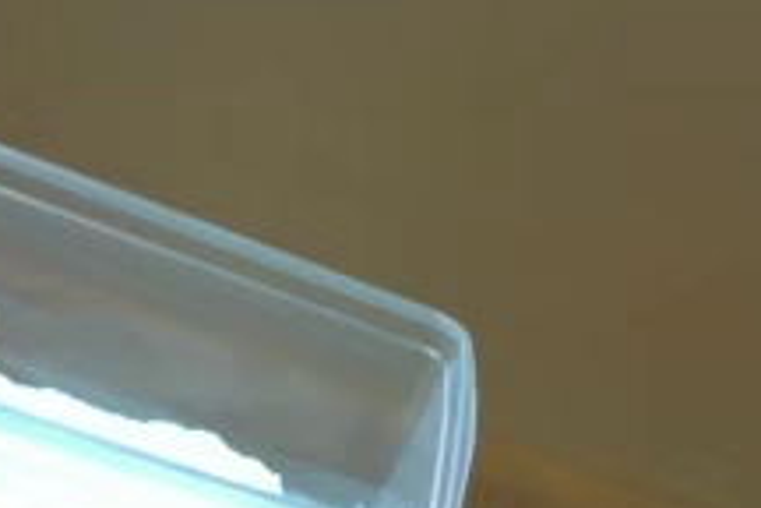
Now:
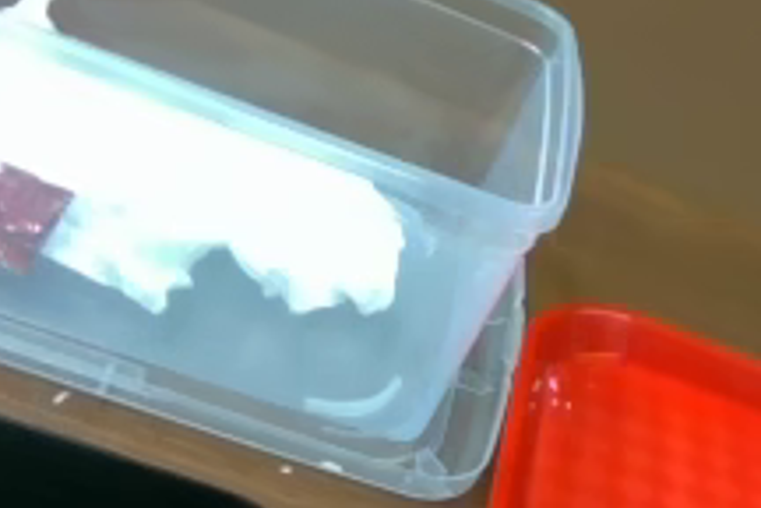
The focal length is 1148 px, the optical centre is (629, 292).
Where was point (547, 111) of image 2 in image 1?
[445, 416]
